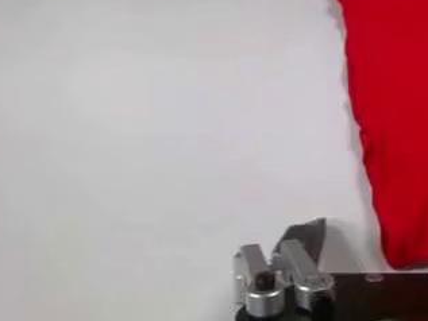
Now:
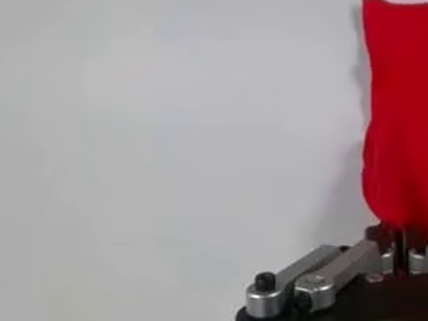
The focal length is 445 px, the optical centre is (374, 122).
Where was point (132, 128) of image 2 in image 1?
[8, 140]
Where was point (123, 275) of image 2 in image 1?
out of view
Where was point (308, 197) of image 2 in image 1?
[169, 205]
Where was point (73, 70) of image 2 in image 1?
out of view
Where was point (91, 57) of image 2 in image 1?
out of view
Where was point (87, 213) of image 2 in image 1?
out of view
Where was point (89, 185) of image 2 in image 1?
out of view
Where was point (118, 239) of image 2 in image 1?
out of view
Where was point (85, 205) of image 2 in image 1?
out of view
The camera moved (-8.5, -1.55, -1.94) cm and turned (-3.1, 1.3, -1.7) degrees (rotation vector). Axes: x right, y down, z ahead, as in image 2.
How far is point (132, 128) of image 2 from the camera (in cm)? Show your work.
In image 1: (8, 140)
Lens distortion: too large to triangulate
Estimated depth ≈ 31.3 cm
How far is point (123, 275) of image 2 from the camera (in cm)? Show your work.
In image 1: out of view, so can't triangulate
Estimated depth ≈ 22.8 cm
